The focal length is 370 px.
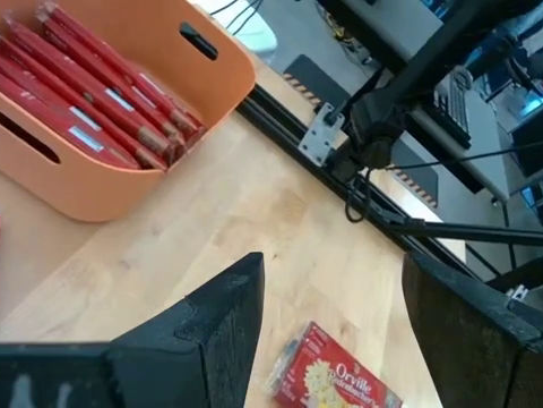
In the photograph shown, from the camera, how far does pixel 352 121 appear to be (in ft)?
1.88

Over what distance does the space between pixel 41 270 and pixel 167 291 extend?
0.11m

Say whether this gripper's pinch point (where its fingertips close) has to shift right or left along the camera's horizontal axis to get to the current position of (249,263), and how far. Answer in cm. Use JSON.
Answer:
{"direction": "left", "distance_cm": 2.5}

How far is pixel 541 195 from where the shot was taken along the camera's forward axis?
132.92 inches

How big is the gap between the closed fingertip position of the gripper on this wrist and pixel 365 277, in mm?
470

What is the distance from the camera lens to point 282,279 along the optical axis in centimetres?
46.4

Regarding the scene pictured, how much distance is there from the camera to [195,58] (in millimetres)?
487

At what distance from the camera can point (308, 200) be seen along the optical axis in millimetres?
573

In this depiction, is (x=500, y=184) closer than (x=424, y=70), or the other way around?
(x=424, y=70)

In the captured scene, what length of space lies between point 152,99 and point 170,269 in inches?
6.75

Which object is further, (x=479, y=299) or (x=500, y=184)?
(x=500, y=184)

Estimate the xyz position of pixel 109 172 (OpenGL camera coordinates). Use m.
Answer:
(-0.123, 0.024, -0.290)

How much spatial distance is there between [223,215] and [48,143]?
222 mm

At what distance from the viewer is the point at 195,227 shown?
0.44 meters

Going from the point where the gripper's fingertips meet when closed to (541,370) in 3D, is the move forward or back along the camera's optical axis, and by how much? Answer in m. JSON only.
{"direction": "back", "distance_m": 0.058}

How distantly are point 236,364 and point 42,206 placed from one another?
1.151 feet

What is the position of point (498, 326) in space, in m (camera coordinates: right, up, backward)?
(0.039, -0.021, -0.060)

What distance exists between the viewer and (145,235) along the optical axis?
0.40 metres

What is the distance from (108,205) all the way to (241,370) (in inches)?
11.76

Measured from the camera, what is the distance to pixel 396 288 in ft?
1.89

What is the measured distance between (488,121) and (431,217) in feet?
1.99

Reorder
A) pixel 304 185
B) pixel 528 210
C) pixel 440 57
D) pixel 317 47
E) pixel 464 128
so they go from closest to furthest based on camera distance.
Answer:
pixel 440 57
pixel 304 185
pixel 464 128
pixel 317 47
pixel 528 210

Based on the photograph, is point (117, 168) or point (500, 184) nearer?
point (117, 168)

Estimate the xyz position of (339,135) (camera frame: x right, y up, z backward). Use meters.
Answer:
(0.129, 0.128, -0.679)

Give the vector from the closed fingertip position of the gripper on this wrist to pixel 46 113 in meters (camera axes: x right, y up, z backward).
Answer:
(-0.193, 0.090, -0.190)

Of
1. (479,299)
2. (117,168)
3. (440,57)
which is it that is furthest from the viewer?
(440,57)

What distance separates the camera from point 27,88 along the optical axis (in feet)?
1.00
